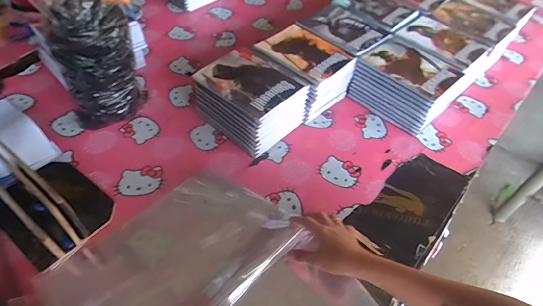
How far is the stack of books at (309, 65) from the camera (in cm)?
86.2
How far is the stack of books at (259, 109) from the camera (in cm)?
78.5
